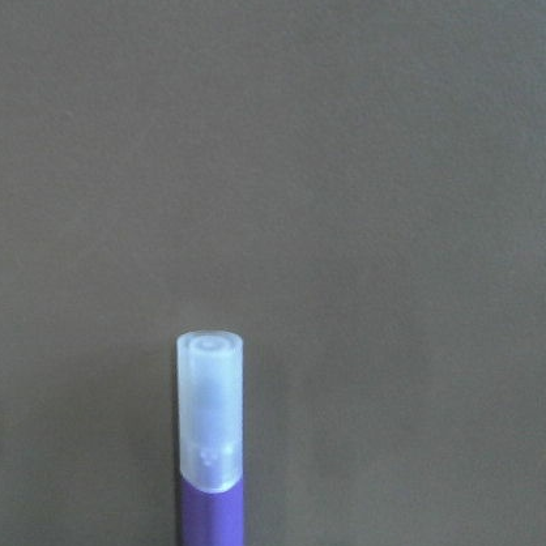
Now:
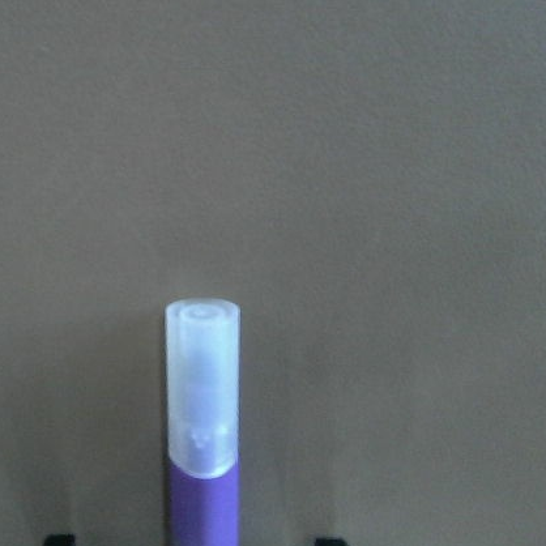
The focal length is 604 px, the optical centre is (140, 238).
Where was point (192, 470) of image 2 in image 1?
[202, 486]
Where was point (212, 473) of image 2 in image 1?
[219, 488]
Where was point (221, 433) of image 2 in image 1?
[227, 452]
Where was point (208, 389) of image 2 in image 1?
[215, 413]
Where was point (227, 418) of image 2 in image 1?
[233, 439]
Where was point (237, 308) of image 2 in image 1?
[240, 340]
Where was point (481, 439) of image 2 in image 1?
[463, 457]
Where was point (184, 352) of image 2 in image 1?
[194, 379]
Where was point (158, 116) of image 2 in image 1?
[169, 171]
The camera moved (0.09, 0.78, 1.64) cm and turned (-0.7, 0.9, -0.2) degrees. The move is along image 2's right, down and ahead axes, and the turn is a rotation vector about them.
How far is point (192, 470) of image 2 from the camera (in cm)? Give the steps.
In image 1: (202, 486)
Lens distortion: small
Without the rotation = (202, 486) rotated by (0.7, -0.9, 0.2) degrees = (191, 477)
Parallax in y = 477 - 470 = 7 px, too small to triangulate
Estimated depth ~ 13.1 cm
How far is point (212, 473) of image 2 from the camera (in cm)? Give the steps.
In image 1: (219, 488)
Lens distortion: small
Without the rotation = (219, 488) rotated by (0.7, -0.9, 0.2) degrees = (208, 479)
Parallax in y = 479 - 473 = 6 px, too small to triangulate
Estimated depth ~ 13.0 cm
